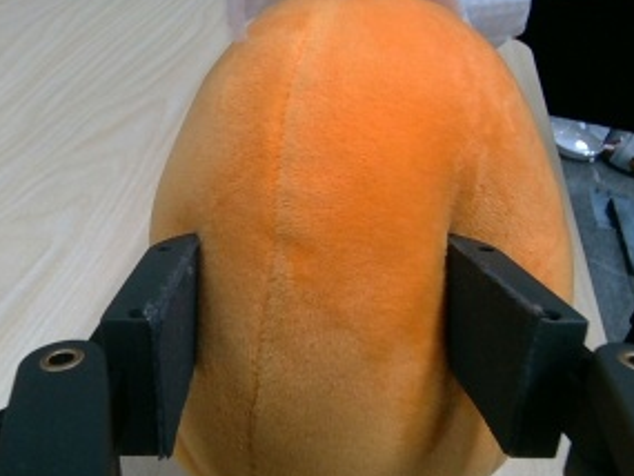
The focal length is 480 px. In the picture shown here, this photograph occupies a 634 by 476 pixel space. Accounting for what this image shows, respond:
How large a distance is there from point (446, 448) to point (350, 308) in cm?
3.3

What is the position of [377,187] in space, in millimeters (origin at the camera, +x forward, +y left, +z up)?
(81, -10, 8)

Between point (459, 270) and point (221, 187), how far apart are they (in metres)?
0.044

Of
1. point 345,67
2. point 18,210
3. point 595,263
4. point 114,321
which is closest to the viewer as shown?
point 114,321

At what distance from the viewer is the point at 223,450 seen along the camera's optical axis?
8.3 cm

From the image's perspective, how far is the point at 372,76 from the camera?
0.086 meters

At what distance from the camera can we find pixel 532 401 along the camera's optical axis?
7.1 centimetres

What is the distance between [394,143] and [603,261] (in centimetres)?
142.8

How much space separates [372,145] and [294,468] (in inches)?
2.19

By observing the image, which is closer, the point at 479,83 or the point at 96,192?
the point at 479,83

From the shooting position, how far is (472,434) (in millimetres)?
91

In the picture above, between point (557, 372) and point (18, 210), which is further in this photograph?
point (18, 210)

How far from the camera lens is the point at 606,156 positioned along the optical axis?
5.421 ft

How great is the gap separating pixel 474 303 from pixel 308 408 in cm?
3.2

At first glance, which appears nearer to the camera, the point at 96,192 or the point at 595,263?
the point at 96,192

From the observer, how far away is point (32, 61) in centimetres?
29.8

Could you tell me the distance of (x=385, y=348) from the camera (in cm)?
8.2

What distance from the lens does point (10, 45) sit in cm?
30.9

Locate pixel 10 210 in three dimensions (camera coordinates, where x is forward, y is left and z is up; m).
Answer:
(0.205, 0.138, 0.013)

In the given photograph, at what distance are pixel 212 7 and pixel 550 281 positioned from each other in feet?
1.241

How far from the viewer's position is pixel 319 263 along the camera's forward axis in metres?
0.080

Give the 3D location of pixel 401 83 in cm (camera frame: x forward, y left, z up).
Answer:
(8.7, -1.5, 2.7)

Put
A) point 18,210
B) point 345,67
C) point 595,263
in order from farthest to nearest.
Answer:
point 595,263, point 18,210, point 345,67
